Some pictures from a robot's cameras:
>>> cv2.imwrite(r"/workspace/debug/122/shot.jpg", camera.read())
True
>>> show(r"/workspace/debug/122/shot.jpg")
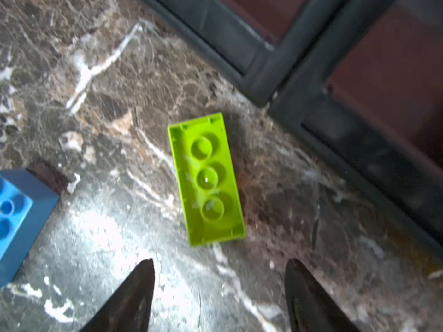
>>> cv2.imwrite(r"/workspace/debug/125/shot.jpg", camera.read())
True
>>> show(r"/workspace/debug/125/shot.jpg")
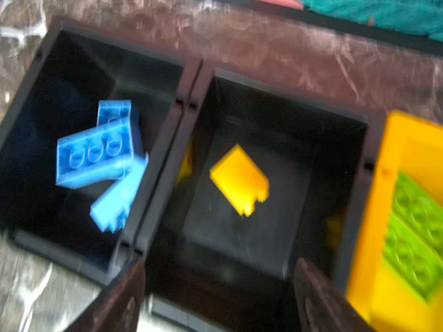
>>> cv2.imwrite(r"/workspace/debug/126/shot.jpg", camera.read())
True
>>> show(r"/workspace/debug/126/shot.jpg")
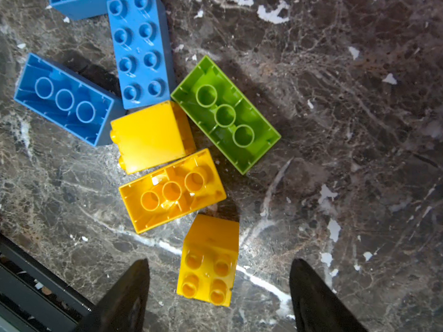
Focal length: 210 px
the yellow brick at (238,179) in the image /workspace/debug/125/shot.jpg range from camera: 0.17m
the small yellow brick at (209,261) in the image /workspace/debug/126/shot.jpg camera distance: 0.12m
